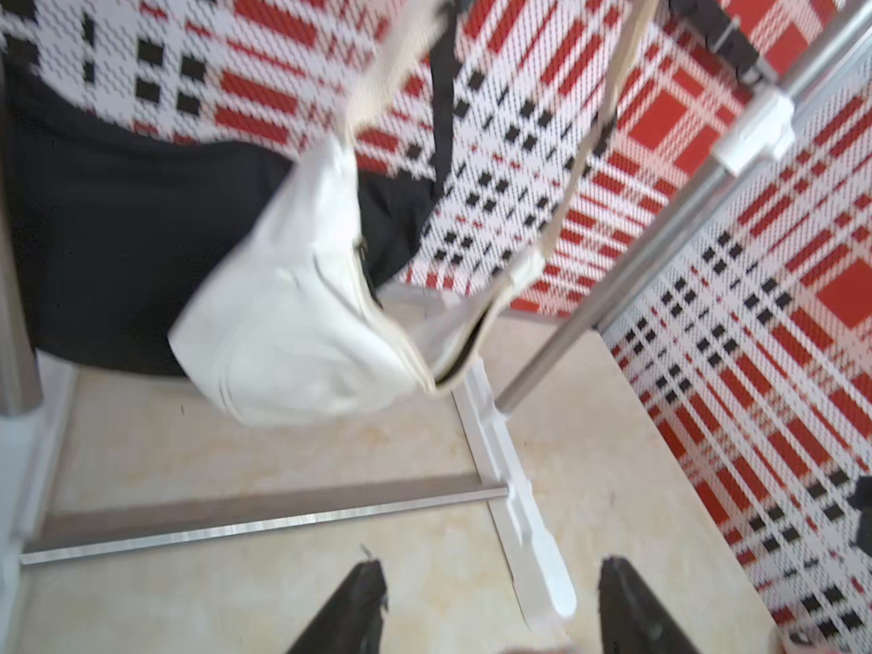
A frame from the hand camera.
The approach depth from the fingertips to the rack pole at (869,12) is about 259 mm.
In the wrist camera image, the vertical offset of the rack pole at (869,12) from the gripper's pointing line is 132 mm up.
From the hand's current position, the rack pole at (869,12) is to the right.
